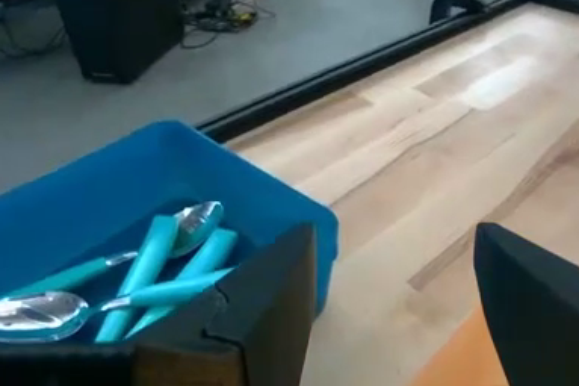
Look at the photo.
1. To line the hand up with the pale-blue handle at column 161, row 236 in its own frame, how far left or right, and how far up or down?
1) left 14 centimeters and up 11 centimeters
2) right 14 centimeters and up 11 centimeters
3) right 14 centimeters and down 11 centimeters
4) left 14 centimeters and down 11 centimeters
4) left 14 centimeters and down 11 centimeters
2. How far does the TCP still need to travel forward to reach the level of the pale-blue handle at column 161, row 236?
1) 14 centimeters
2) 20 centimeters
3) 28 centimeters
2) 20 centimeters
